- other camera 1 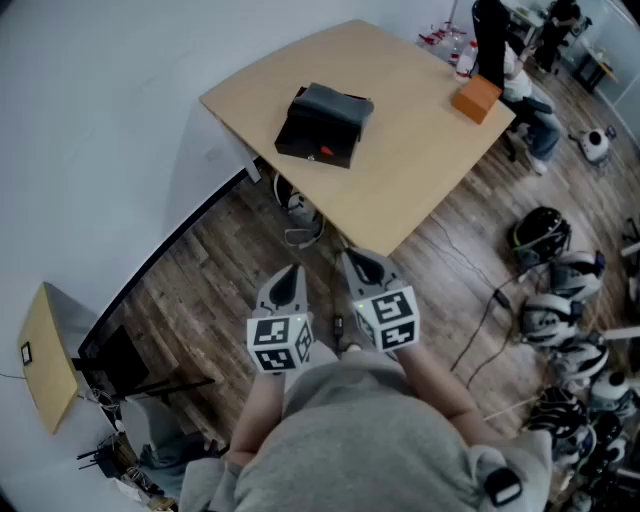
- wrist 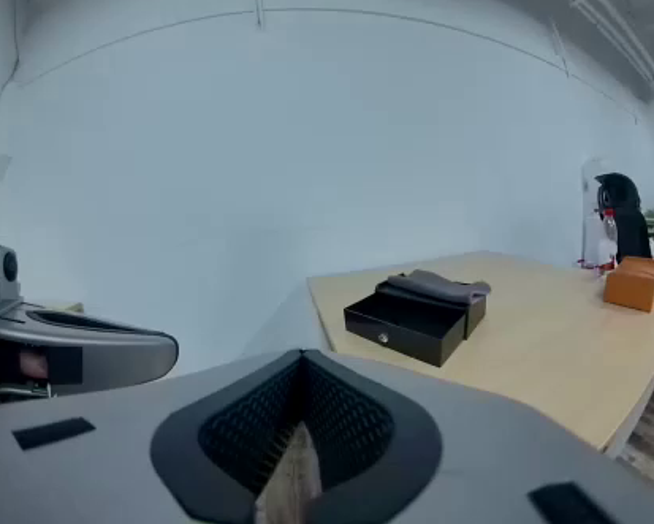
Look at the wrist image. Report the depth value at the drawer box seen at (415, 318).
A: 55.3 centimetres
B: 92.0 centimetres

A

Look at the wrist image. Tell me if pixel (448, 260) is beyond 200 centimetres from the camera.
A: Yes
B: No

B

